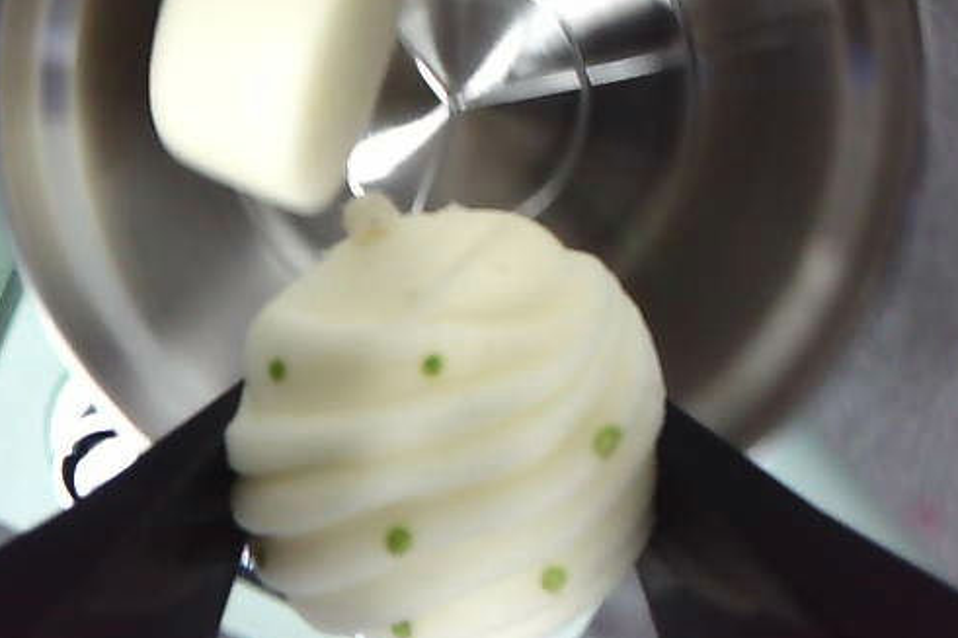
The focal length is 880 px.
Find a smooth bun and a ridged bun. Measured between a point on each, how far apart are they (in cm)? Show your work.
Smooth bun: pixel (276, 43), depth: about 15.4 cm
Ridged bun: pixel (445, 428), depth: about 9.1 cm
Offset across the image: about 5.8 cm
Depth offset = 15.4 - 9.1 = 6.3 cm
Total distance = sqrt(offset across the image^2 + depth offset^2) = sqrt(5.8^2 + 6.3^2) = 8.6 cm
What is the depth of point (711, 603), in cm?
8.8
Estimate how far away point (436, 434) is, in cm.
9.1
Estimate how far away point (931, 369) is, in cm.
29.0
